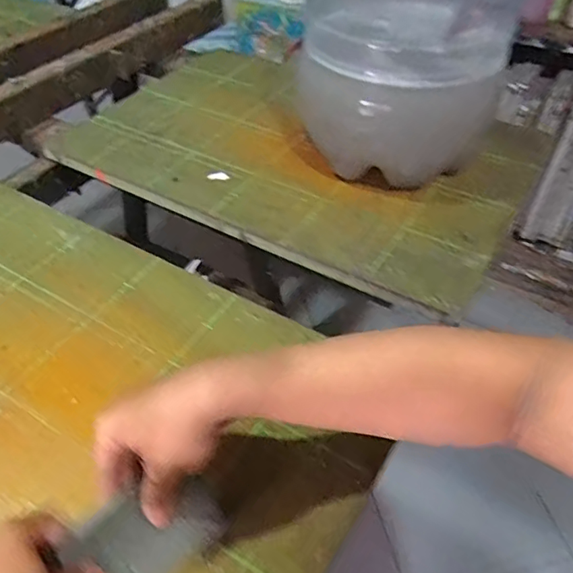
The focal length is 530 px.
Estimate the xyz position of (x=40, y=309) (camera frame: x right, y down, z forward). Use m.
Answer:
(-0.240, 0.023, 0.516)

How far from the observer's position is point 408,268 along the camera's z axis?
21.95 inches

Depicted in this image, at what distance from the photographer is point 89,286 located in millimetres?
537

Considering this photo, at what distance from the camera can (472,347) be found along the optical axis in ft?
1.09

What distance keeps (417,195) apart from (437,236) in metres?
0.07

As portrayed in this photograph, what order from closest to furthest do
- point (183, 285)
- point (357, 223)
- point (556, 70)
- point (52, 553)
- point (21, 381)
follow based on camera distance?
point (52, 553) < point (21, 381) < point (183, 285) < point (357, 223) < point (556, 70)

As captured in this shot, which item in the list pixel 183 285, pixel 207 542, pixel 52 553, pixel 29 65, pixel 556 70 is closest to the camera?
pixel 52 553

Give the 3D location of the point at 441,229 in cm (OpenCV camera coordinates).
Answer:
(17.6, -6.5, 59.8)

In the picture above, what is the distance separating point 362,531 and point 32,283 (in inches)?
37.47

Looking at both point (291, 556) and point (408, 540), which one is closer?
point (291, 556)

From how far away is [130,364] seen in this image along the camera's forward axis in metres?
0.47

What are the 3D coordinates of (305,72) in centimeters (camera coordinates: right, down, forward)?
(2.1, -24.8, 61.1)

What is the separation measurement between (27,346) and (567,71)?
1659 mm

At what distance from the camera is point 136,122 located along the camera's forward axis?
758mm

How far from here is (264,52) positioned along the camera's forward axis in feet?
5.64

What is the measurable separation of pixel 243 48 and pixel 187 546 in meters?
1.69

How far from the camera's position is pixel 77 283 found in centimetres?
54.0

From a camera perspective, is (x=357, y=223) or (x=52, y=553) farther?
(x=357, y=223)

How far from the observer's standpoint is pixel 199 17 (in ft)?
3.25

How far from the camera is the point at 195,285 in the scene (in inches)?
21.17

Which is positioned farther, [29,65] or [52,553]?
[29,65]

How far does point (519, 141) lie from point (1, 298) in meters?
0.66

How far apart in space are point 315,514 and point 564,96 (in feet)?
4.83
